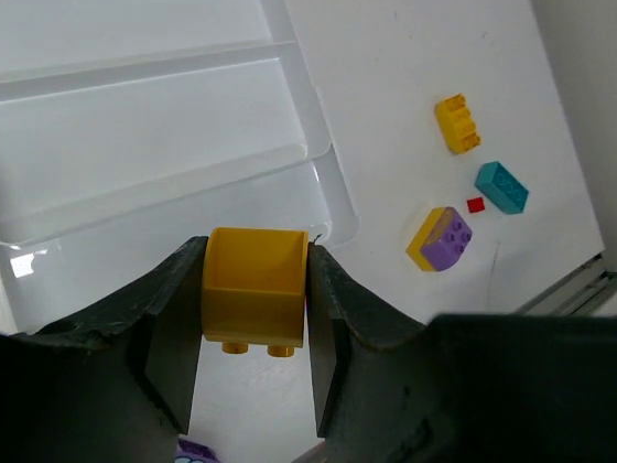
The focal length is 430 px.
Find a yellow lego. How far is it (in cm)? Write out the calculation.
Pixel: (457, 127)
Endpoints: (447, 100), (467, 151)
Size in pixels = √((467 − 447)² + (151 − 100)²) = 55 px
Actual size ≈ 6.1 cm
Depth = focal length × actual size ÷ size in pixels = 430 × 6.1 ÷ 55 = 47.7 cm
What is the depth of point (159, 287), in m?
0.10
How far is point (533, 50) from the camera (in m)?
0.59
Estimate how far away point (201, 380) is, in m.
0.34
